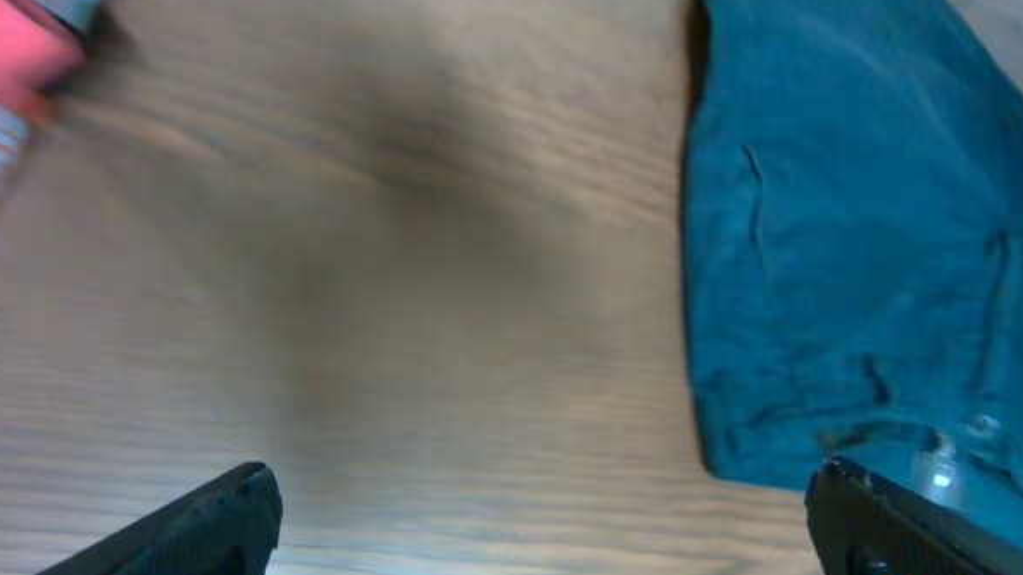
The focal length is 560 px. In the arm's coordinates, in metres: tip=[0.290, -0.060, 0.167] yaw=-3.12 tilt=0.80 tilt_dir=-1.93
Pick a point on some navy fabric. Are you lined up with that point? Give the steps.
Navy fabric: at (889, 232)
Going straight down, the gripper lands at: (403, 463)
Gap right in the image ≈ 0.327 m
Gap up in the image ≈ 0.158 m
Image right, in the arm's axes = (cos(yaw), sin(yaw)) = (cos(-3.12), sin(-3.12)) = (-1.000, -0.022)
Image up, in the arm's axes = (-sin(yaw), cos(yaw)) = (0.022, -1.000)
Move = gap right × image right + gap up × image up = 0.327 × (-1.000, -0.022) + 0.158 × (0.022, -1.000) = (-0.324, -0.165) m
New position = tip + move = (0.290, -0.060) + (-0.324, -0.165) = (-0.034, -0.225) m
Distance to move = √((-0.324)² + (-0.165)²) = 0.364 m
Lined up (within 0.02 m)? 0.364 ≥ 0.02, so no
